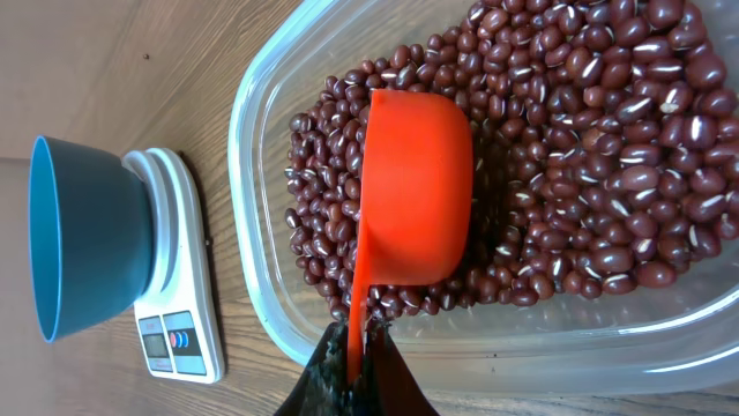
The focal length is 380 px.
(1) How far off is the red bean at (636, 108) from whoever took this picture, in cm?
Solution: 8.7 cm
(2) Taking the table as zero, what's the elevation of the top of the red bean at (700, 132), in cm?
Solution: 4.1 cm
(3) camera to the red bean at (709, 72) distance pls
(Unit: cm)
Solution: 8.0 cm
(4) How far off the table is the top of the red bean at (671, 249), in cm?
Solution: 4.1 cm
